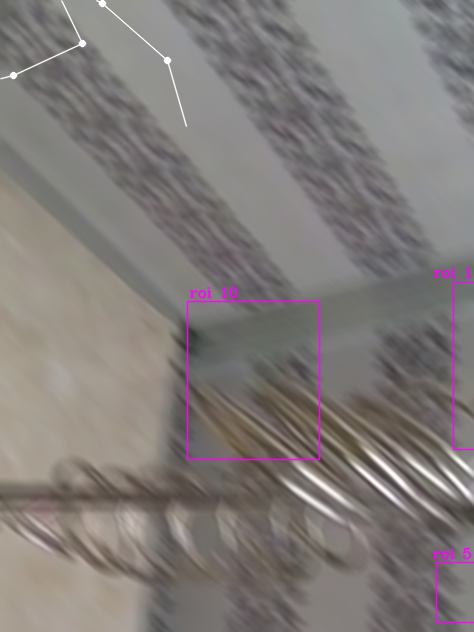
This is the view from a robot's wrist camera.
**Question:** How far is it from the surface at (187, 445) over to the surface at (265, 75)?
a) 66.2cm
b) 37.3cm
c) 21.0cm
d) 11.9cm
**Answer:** b

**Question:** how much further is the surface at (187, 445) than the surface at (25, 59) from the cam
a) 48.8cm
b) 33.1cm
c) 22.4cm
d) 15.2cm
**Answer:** c

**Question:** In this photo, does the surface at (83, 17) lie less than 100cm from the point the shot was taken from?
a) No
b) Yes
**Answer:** b

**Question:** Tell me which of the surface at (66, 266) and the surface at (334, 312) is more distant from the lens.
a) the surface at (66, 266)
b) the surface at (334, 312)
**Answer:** b

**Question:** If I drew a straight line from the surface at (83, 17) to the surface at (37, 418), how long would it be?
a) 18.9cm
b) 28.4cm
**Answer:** b

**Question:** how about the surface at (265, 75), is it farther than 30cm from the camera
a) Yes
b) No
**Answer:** a

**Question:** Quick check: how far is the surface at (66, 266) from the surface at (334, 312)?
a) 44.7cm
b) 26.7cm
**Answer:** b

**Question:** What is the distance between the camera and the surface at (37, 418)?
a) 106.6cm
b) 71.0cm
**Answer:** b

